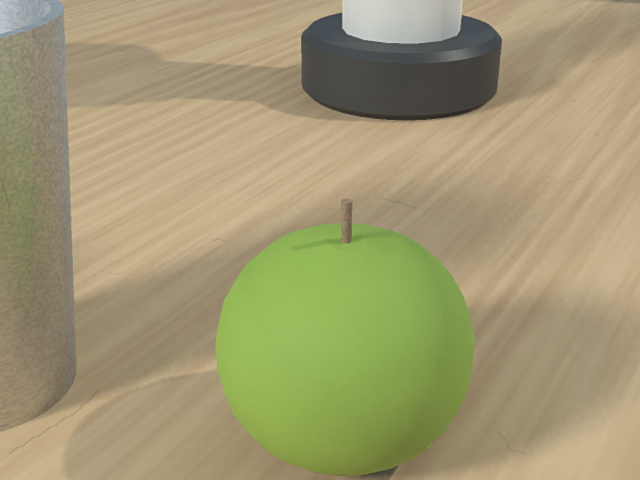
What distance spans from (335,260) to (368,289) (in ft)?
0.036

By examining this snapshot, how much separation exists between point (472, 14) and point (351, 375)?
0.529 metres

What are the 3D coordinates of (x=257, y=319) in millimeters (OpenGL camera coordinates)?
(-14, -17, -184)

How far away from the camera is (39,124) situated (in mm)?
194

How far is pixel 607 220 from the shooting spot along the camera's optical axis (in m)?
0.333

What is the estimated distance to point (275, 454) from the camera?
19.5 centimetres

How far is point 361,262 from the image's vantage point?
186 millimetres

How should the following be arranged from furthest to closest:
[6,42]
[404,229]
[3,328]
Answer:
1. [404,229]
2. [3,328]
3. [6,42]

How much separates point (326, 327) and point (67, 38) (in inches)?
18.67

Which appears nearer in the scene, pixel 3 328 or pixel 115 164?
pixel 3 328

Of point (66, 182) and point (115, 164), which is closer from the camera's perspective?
point (66, 182)

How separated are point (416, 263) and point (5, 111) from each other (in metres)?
0.096

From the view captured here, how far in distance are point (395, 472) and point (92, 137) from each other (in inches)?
10.51

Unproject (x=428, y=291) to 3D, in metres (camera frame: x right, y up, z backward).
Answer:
(0.024, -0.011, -0.186)

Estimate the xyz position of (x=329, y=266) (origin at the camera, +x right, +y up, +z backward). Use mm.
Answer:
(2, -6, -185)

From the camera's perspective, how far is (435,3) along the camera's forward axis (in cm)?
43.2

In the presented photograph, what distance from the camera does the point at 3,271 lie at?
0.200 metres

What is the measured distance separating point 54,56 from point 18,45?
0.047ft

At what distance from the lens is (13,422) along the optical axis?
0.223 m

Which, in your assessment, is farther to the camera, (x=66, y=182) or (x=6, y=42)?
(x=66, y=182)

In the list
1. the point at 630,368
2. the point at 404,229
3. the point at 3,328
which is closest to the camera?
the point at 3,328

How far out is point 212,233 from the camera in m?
0.323

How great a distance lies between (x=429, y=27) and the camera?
0.437m
